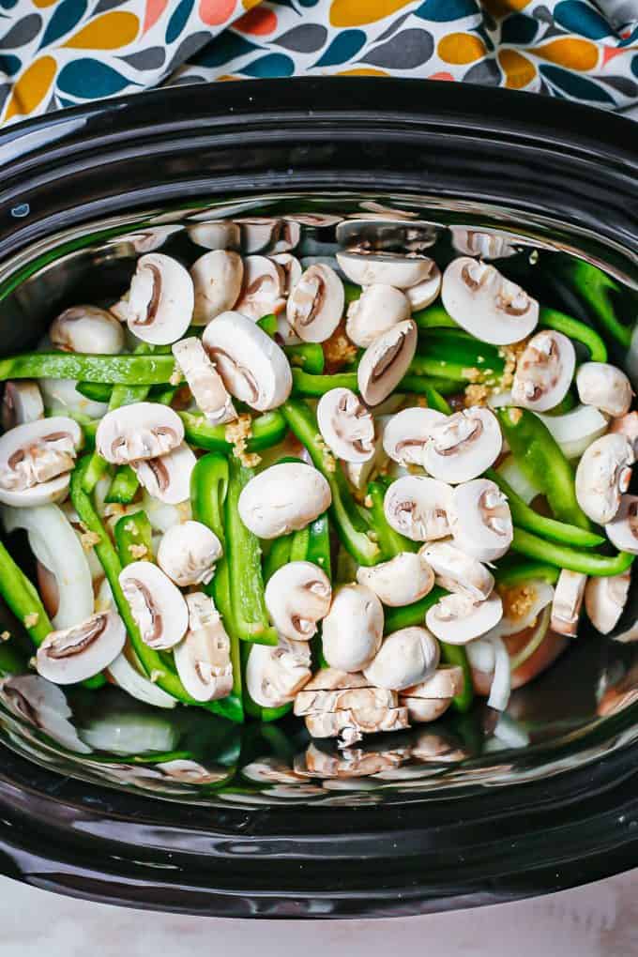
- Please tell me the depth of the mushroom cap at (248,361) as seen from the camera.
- ~574 millimeters.
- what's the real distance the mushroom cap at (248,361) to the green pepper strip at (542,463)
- ~126 millimeters.
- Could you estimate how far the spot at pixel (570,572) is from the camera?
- ~603 millimeters.
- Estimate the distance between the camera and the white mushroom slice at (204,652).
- ~586 millimeters.
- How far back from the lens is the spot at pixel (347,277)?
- ~589 millimeters.
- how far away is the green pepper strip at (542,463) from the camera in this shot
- ~603 millimeters.
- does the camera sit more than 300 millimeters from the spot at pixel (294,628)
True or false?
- True.
